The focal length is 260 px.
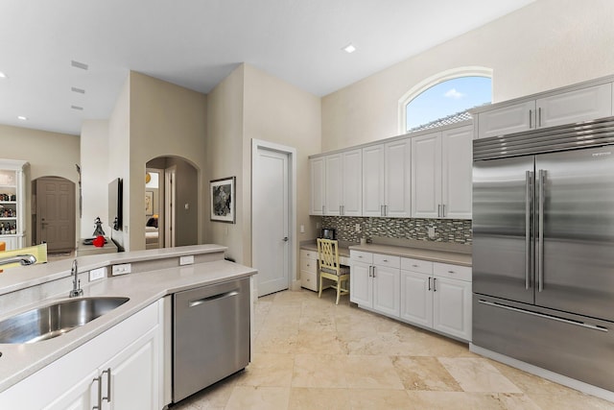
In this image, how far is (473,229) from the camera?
8.65 ft

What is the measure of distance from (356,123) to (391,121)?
0.69m

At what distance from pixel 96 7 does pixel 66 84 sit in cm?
266

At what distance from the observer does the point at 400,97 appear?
4031mm

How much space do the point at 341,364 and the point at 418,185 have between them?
225cm

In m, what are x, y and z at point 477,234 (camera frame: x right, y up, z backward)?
(1.68, -0.29, -2.60)

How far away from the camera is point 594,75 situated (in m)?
2.54

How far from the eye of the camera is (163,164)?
20.5ft

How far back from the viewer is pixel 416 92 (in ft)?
12.9

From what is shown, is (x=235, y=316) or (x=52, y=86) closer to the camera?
(x=235, y=316)

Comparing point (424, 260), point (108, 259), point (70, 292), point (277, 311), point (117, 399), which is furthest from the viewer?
point (277, 311)

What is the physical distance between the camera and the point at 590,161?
204 cm

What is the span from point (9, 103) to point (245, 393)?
735cm

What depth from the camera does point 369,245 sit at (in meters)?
4.05

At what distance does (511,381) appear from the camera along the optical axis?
2.20 meters

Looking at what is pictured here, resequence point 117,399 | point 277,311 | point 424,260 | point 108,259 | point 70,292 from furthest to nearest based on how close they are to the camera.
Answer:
point 277,311
point 424,260
point 108,259
point 70,292
point 117,399

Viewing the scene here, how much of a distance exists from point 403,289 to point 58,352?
10.1 ft

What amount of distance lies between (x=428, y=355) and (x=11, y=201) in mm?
9656

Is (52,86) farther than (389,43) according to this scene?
Yes

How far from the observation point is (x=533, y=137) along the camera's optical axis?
2.28 metres

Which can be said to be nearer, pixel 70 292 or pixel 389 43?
pixel 70 292

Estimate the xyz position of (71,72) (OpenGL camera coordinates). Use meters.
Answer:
(-3.71, 2.08, -4.16)

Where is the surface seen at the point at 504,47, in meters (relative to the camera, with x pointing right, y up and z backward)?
(2.29, 1.83, -3.08)
